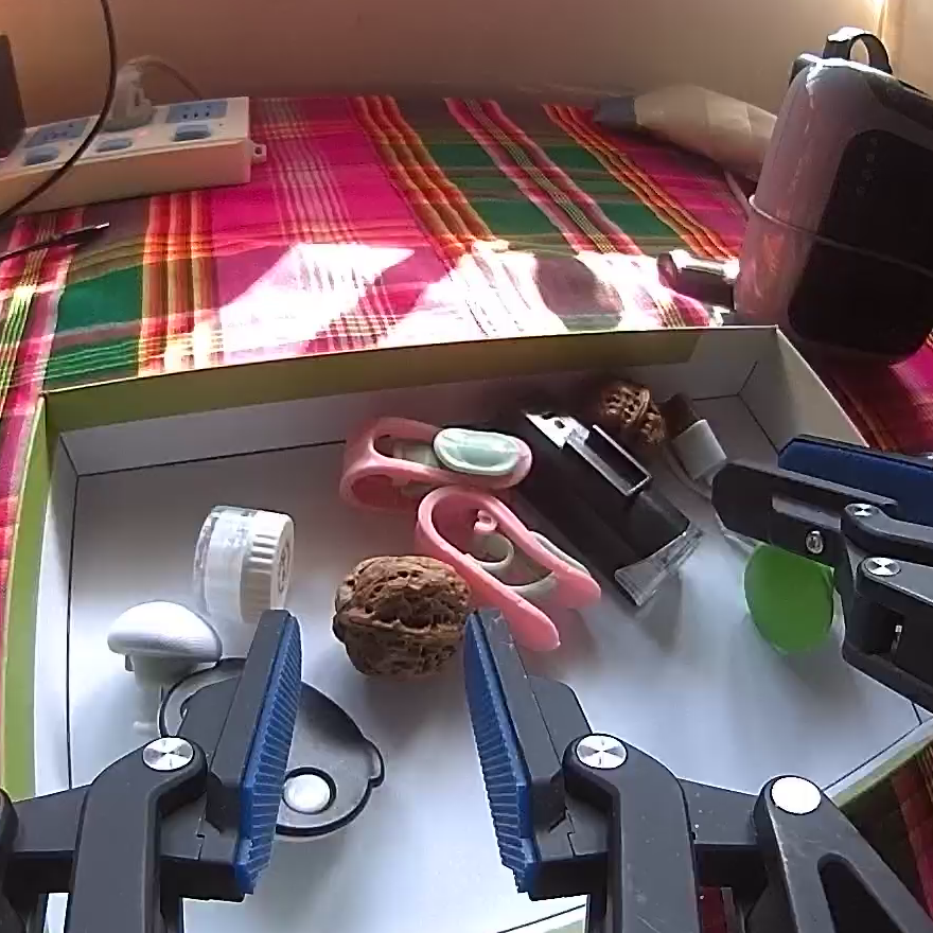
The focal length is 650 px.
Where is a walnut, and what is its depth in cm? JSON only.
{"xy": [401, 610], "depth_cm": 13.5}
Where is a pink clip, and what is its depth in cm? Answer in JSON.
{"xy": [495, 538], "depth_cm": 16.3}
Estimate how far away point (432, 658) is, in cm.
13.9
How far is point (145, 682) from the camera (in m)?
0.141
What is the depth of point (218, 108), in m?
0.319
